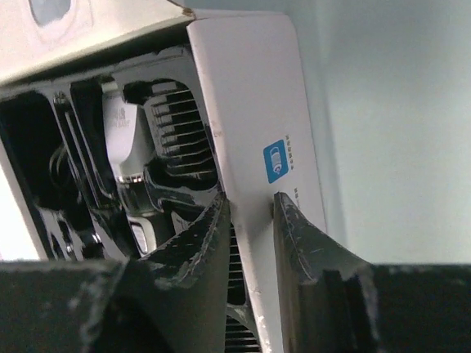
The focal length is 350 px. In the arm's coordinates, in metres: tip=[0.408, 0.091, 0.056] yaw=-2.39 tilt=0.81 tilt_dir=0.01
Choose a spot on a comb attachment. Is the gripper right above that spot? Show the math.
Comb attachment: pixel (183, 128)
Going straight down, the gripper lands at: (253, 198)
Offset right in the picture ≈ -0.035 m
Offset up in the picture ≈ 0.026 m
Picture right, in the arm's axes = (cos(yaw), sin(yaw)) = (cos(-2.39), sin(-2.39)) = (-0.731, -0.683)
Picture up, in the arm's axes = (-sin(yaw), cos(yaw)) = (0.683, -0.731)
Move = offset right * picture right + offset up * picture up = -0.035 * (-0.731, -0.683) + 0.026 * (0.683, -0.731) = (0.043, 0.005) m
Goal = tip + move = (0.408, 0.091) + (0.043, 0.005) = (0.451, 0.096) m
Length of the move = sqrt(0.043^2 + 0.005^2) = 0.043 m
Lined up (within 0.02 m)? 0.043 >= 0.02, so no
